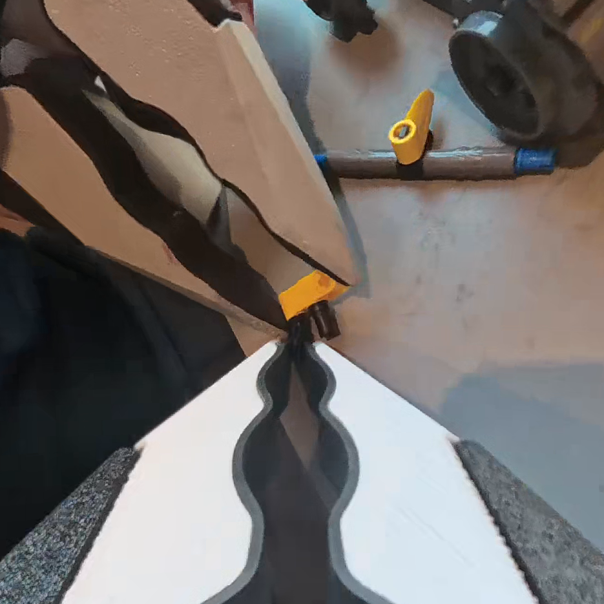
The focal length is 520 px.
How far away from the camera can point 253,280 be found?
0.157 meters

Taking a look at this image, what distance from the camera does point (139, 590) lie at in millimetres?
63

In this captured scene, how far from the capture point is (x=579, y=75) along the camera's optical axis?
115 mm

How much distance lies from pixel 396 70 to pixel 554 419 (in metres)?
0.116

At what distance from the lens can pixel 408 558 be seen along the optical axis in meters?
0.069

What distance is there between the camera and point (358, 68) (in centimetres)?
18.3

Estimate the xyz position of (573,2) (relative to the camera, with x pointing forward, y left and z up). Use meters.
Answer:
(0.094, -0.044, 0.046)

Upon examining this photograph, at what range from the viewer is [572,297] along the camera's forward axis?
12.6cm

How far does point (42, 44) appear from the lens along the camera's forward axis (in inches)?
6.04

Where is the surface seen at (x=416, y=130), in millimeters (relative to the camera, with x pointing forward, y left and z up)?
(146, -30, 42)

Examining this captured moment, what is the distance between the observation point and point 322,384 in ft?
0.402

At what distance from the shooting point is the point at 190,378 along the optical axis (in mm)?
302

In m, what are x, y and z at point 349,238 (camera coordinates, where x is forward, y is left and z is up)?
(0.163, -0.015, 0.017)
